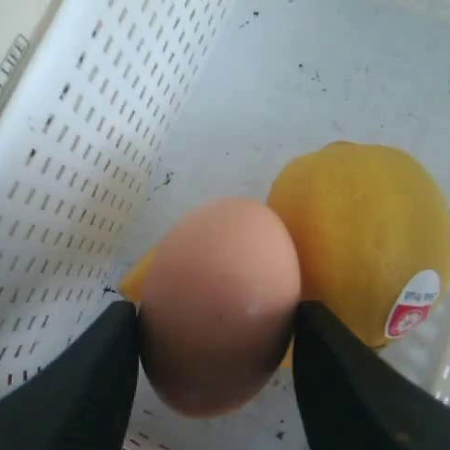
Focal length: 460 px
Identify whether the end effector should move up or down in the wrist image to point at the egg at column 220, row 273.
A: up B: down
A
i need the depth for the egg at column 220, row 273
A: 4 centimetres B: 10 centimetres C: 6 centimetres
B
